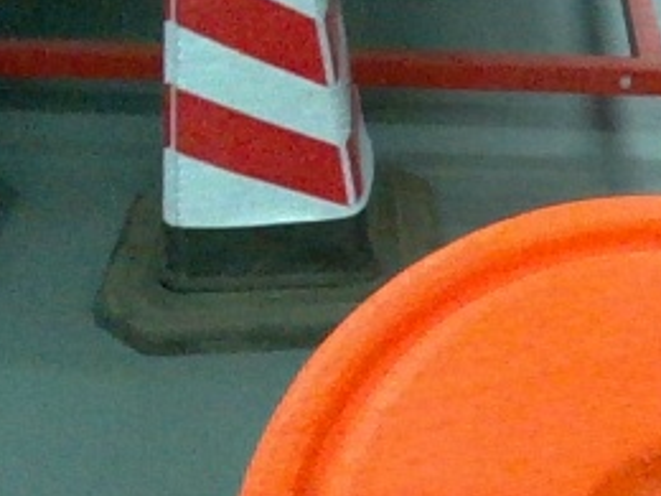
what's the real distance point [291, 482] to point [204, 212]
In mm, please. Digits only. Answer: 1027
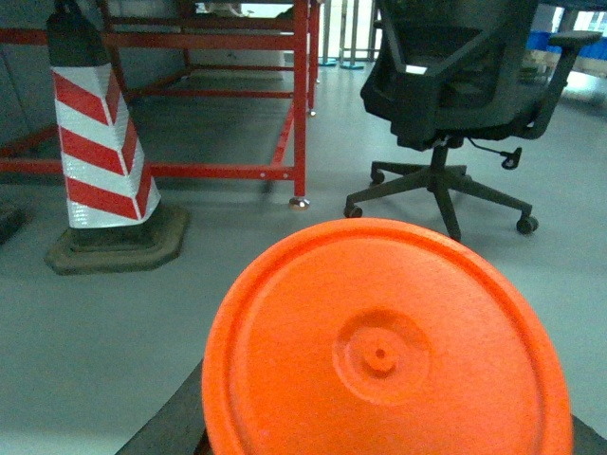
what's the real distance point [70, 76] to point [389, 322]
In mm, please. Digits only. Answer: 1109
